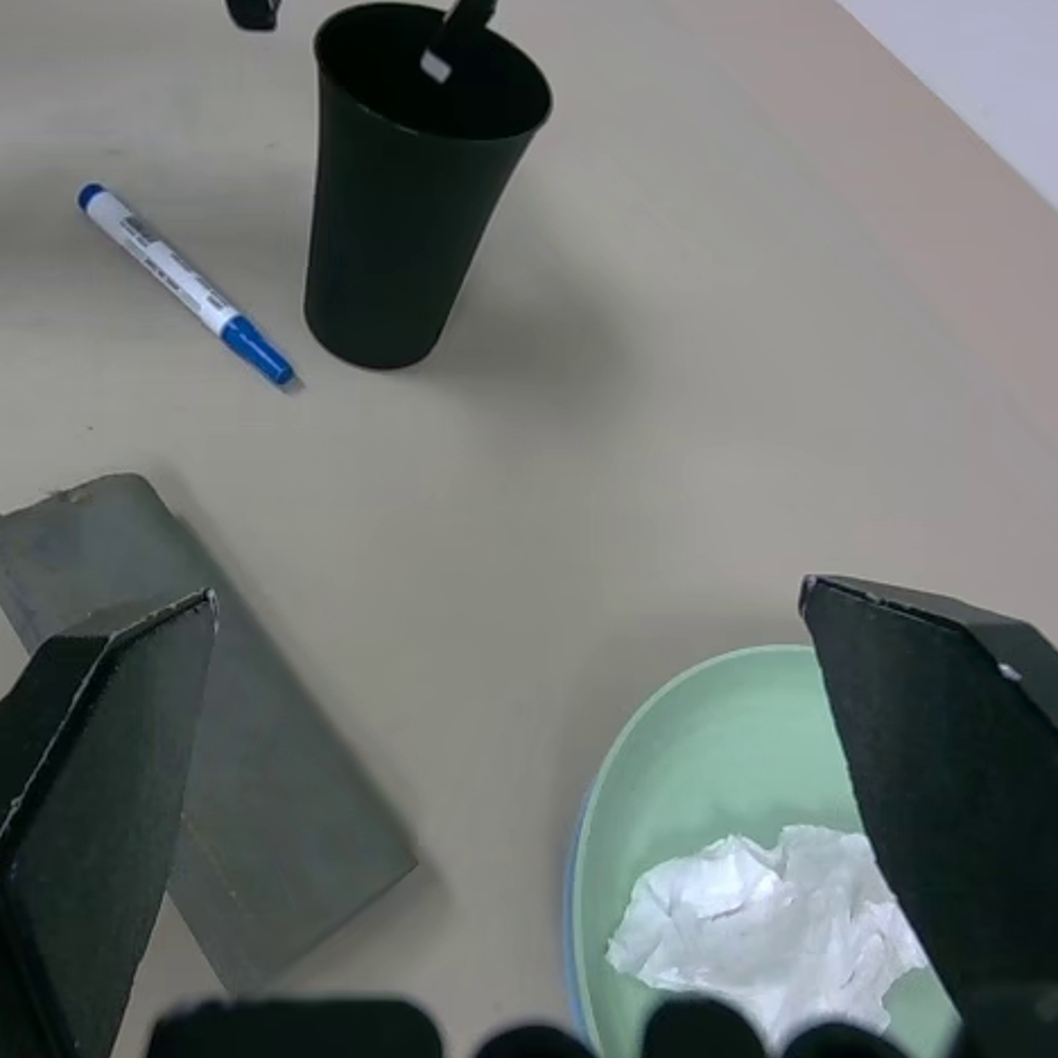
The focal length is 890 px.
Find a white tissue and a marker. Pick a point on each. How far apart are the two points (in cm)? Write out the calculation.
White tissue: pixel (792, 932), depth ≈ 25.5 cm
Marker: pixel (98, 204), depth ≈ 35.9 cm
Offset across the image ≈ 34.3 cm
Depth offset = 35.9 - 25.5 = 10.4 cm
Straight-line distance = sqrt(offset across the image^2 + depth offset^2) = sqrt(34.3^2 + 10.4^2) = 35.8 cm
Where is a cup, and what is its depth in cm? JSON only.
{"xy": [421, 152], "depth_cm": 27.9}
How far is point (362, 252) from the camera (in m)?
0.319
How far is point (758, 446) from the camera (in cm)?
39.3
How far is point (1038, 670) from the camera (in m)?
0.071
